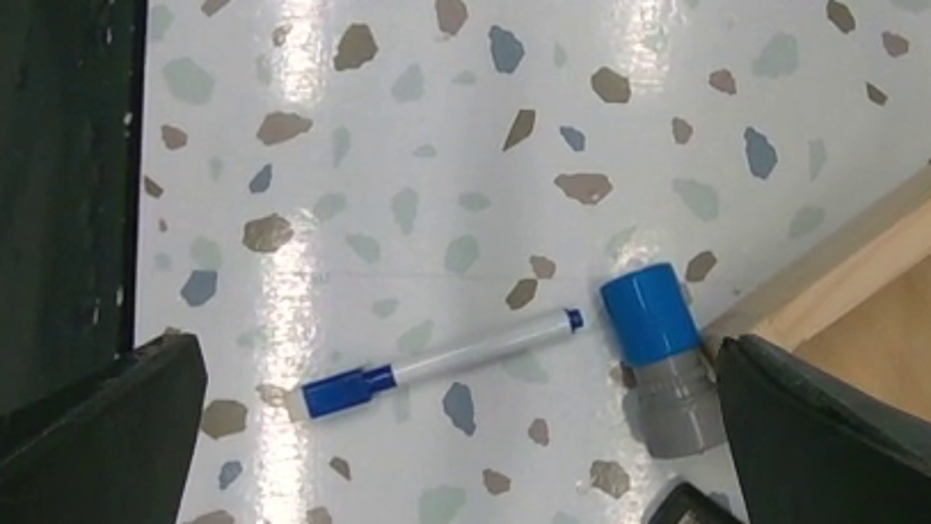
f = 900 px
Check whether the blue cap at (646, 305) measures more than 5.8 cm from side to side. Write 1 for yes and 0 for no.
0
